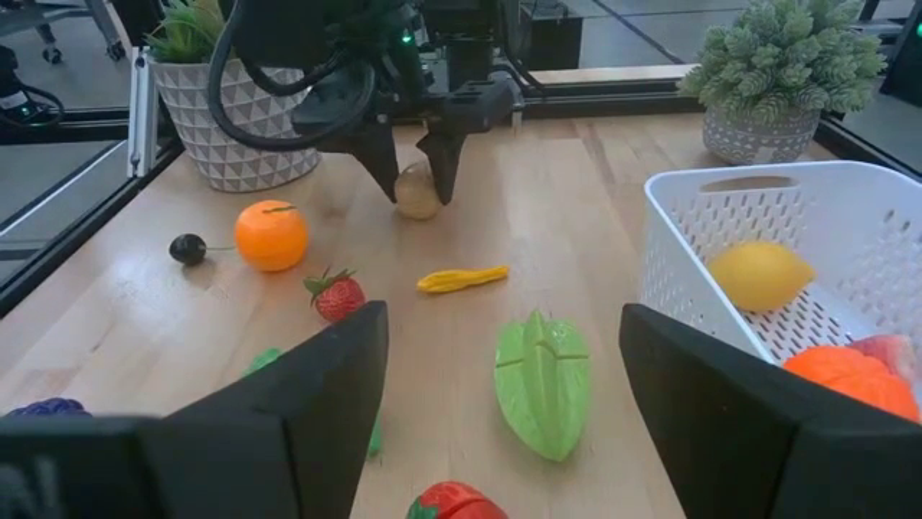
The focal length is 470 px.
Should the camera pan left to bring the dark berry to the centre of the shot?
yes
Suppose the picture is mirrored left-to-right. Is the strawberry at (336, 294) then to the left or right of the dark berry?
left
